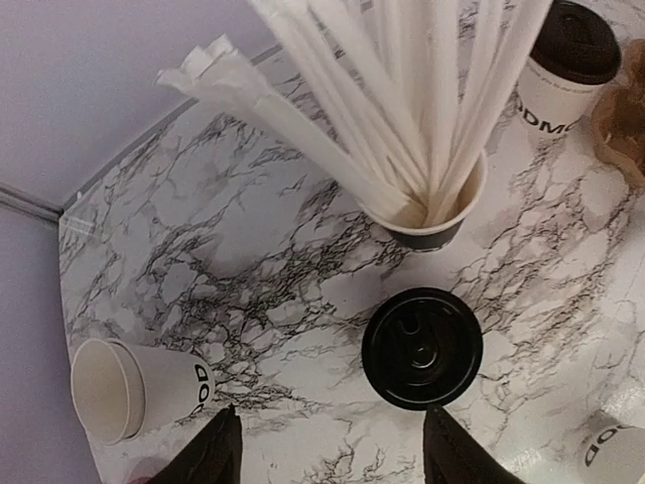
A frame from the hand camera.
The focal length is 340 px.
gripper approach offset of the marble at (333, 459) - 4.0 inches
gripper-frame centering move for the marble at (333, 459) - right 0.1 inches and down 7.8 inches
